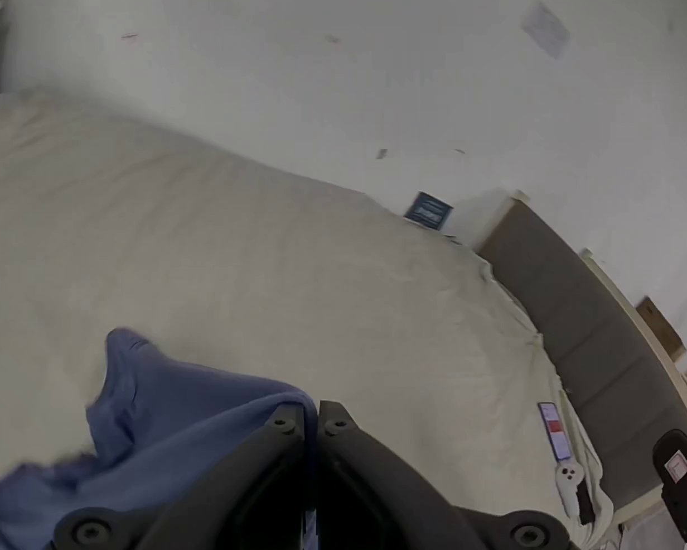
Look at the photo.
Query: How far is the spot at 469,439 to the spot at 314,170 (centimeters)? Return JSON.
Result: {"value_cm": 95}
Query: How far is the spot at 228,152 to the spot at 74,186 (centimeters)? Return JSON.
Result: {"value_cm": 52}
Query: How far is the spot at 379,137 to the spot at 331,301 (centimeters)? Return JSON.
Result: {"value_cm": 71}
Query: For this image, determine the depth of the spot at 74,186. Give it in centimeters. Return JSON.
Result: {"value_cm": 45}
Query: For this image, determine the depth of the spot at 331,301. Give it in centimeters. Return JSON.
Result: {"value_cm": 60}
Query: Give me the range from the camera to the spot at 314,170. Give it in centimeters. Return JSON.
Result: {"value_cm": 108}
